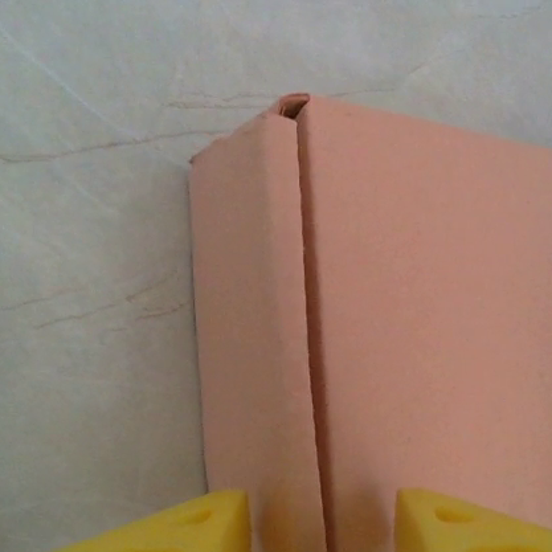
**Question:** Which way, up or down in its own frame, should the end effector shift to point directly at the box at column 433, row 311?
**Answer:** up

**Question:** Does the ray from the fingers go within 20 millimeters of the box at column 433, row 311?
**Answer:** nope

